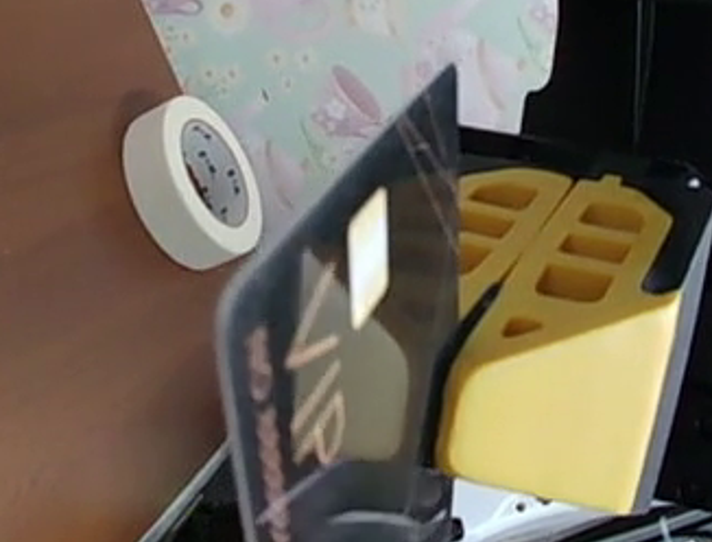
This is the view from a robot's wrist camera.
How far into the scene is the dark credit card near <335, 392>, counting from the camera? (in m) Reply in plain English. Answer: In camera coordinates, the dark credit card near <335, 392> has a depth of 0.077 metres.
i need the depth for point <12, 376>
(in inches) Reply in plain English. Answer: Point <12, 376> sits 16.7 inches from the camera.
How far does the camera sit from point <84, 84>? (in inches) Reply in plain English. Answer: Point <84, 84> has a depth from the camera of 22.3 inches.
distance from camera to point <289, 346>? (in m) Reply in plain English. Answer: From the viewpoint of this photo, point <289, 346> is 0.067 metres away.
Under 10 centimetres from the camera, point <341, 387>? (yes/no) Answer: Yes.
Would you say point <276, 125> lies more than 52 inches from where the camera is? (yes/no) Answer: No.
